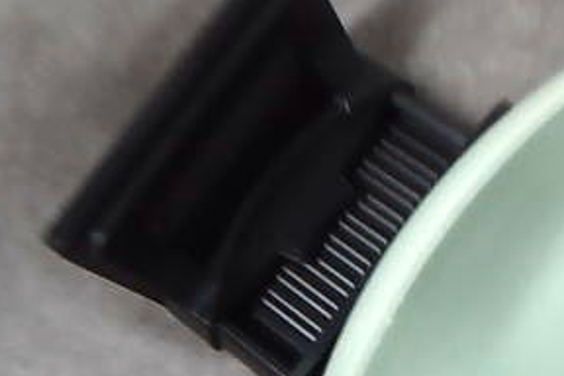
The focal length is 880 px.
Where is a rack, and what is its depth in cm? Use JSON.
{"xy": [230, 210], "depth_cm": 29.3}
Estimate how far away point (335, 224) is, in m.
0.303
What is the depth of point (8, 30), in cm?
37.3
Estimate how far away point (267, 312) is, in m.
0.306
